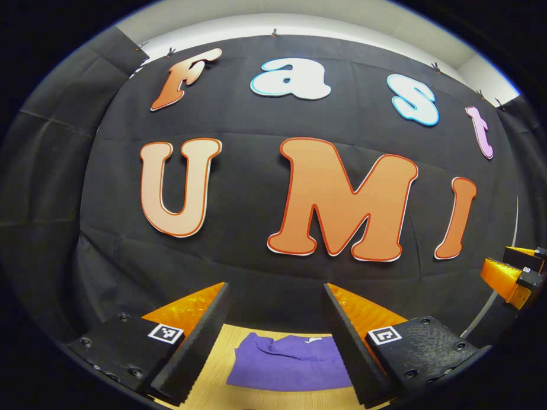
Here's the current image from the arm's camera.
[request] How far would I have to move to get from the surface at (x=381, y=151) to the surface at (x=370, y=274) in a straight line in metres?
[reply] about 0.39 meters
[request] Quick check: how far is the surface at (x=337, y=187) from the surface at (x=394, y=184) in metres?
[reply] about 0.16 meters
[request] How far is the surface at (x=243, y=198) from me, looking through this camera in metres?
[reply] about 0.48 meters
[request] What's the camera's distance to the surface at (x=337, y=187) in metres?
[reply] about 0.44 meters
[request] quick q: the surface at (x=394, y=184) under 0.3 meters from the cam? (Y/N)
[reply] N
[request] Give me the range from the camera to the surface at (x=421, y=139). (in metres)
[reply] about 0.41 meters
